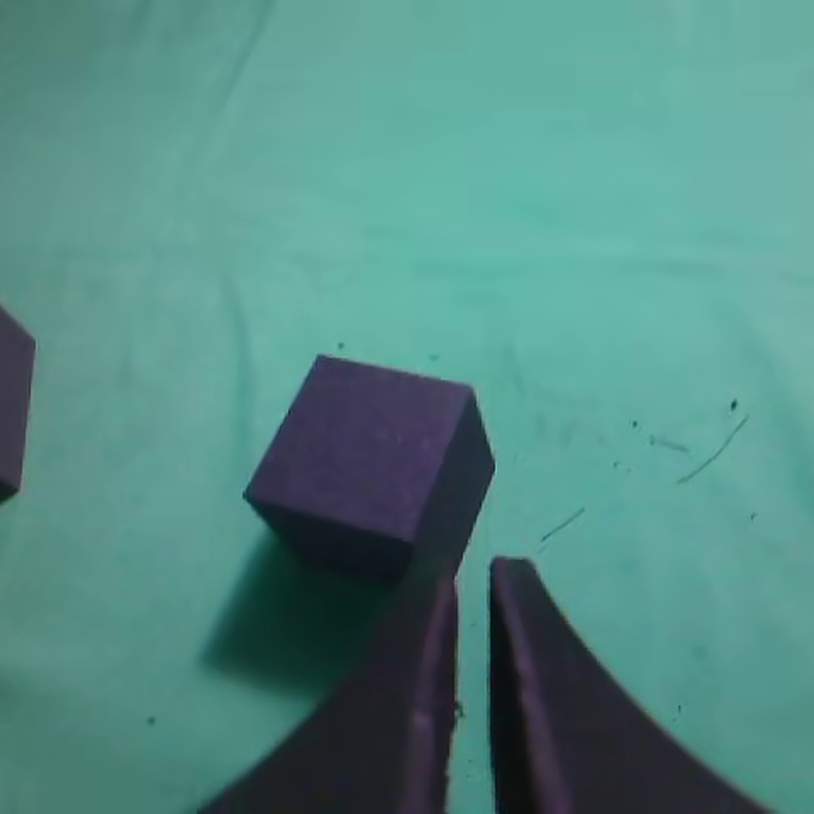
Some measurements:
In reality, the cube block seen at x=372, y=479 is 7.3 centimeters wide.
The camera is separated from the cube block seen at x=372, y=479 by 24.2 centimeters.
